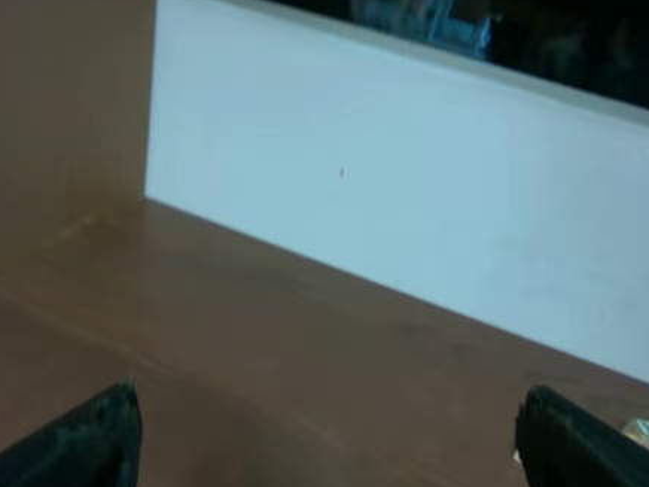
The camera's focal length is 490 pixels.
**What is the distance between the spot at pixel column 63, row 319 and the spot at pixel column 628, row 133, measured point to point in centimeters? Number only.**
76.0

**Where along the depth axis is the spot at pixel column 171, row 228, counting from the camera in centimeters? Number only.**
82.6

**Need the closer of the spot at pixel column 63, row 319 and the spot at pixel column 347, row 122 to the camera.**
spot at pixel column 63, row 319

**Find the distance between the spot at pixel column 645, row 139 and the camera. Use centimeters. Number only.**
62.4

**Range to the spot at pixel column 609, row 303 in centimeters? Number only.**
71.9

